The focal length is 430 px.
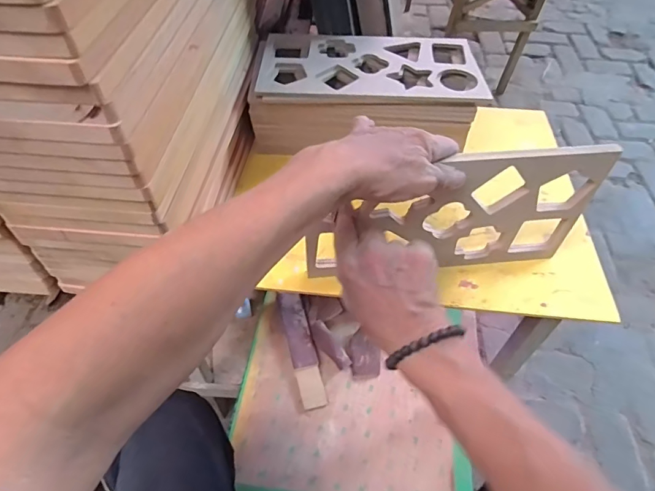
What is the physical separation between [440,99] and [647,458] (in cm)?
91.6

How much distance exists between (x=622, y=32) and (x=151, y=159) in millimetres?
2501

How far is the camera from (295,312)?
85.4 cm

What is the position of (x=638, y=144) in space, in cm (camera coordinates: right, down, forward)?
(114.5, -37.1, 157.6)

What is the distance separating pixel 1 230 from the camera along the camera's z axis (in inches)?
15.40

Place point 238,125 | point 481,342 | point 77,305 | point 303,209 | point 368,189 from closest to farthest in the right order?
point 77,305, point 303,209, point 368,189, point 238,125, point 481,342

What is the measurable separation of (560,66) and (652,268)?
3.504ft

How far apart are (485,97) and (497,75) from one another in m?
1.416

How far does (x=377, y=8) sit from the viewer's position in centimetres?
66.7

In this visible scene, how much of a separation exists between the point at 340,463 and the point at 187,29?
653 millimetres

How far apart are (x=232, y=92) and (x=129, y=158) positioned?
0.900ft

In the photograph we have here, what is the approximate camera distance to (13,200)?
0.364m

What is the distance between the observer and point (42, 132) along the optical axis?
0.972ft

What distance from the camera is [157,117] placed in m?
0.339

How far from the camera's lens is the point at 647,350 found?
109.4 cm

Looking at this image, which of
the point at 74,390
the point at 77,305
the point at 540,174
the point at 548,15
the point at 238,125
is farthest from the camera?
the point at 548,15

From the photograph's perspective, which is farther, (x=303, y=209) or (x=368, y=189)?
(x=368, y=189)

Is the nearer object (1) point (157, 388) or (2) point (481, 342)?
(1) point (157, 388)

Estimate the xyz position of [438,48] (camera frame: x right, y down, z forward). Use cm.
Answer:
(16.7, -29.7, 64.4)

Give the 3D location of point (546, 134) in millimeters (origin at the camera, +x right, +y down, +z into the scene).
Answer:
(349, -177, 682)

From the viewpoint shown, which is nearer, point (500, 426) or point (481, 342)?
point (500, 426)

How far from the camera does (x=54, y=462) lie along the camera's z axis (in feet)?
0.613

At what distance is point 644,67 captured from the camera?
192.2 cm
